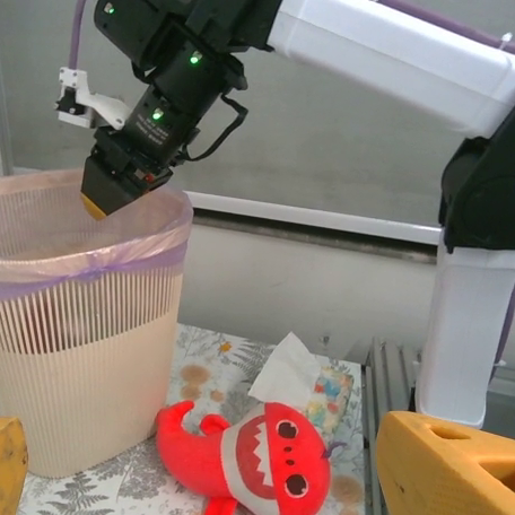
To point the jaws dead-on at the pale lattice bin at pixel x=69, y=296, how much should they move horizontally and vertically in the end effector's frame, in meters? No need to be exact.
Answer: left 0.11 m; down 0.12 m
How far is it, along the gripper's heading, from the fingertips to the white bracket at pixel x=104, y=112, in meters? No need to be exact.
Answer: ~0.37 m
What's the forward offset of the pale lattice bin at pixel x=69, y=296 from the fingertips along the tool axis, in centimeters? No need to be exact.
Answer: ~28 cm
